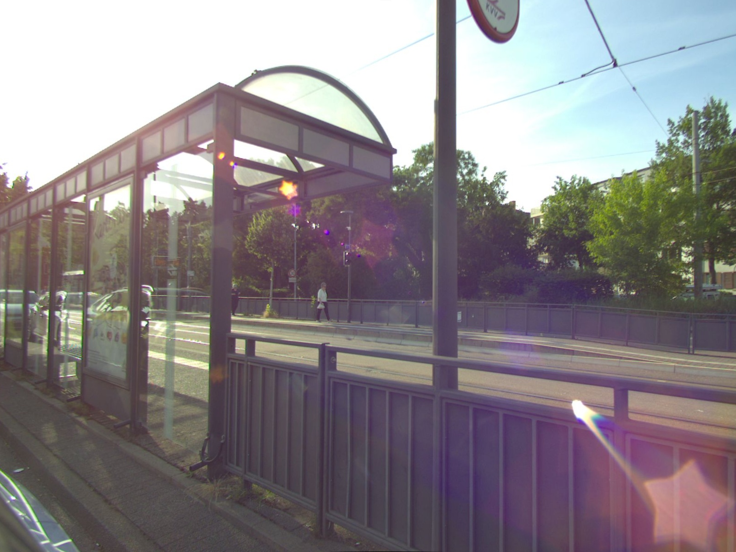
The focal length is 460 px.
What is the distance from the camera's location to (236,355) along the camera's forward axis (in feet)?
37.3

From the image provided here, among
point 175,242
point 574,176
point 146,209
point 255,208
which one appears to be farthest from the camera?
point 574,176

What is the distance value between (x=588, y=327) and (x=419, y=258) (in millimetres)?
21635

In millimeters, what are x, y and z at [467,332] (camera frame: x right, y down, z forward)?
(3262, 1809, 14939)

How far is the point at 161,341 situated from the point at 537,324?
11.8 m

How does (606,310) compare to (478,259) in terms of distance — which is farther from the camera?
(478,259)

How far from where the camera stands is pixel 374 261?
34.8 meters

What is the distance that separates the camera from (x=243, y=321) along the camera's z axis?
19738mm

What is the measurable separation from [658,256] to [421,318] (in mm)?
13431

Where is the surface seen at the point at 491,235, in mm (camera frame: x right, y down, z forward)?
(8832, -2788, 32536)

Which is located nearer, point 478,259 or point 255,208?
point 255,208

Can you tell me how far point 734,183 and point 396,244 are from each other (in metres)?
24.6

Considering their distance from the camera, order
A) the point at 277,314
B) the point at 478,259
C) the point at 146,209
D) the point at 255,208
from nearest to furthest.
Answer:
the point at 146,209
the point at 255,208
the point at 277,314
the point at 478,259

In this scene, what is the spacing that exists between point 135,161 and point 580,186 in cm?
3280

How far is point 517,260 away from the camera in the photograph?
103ft

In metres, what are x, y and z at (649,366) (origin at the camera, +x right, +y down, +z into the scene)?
(5.66, 1.78, 8.99)

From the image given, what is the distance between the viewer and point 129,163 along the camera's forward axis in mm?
4146

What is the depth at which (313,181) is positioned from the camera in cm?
525

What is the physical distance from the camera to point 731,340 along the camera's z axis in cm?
1034

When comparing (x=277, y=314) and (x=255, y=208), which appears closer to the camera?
(x=255, y=208)

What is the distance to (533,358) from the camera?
34.8ft

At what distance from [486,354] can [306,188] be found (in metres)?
7.68

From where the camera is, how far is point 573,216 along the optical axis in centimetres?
3020
